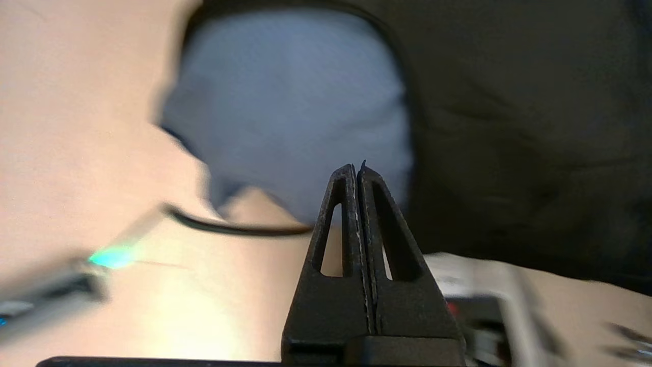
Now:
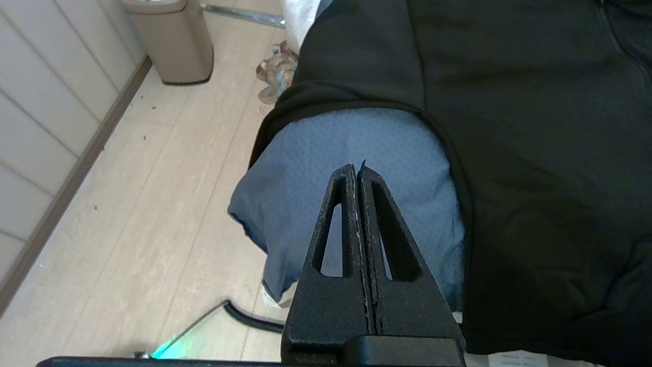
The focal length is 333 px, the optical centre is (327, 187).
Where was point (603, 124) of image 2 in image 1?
[568, 47]
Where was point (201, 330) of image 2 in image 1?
[146, 234]
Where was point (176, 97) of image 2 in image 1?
out of view
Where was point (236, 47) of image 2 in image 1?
out of view
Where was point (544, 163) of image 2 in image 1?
[502, 91]
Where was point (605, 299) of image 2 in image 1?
[527, 221]
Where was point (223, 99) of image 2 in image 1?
out of view
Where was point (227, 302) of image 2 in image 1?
[171, 208]
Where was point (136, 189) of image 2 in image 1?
[38, 80]
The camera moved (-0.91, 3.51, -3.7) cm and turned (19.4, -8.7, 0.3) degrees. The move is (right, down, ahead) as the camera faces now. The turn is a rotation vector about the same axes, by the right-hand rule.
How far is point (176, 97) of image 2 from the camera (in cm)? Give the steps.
Match in image 1: out of view, so can't triangulate
Estimated depth ≈ 119.6 cm
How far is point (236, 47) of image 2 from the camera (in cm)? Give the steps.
Match in image 1: out of view, so can't triangulate
Estimated depth ≈ 134.6 cm
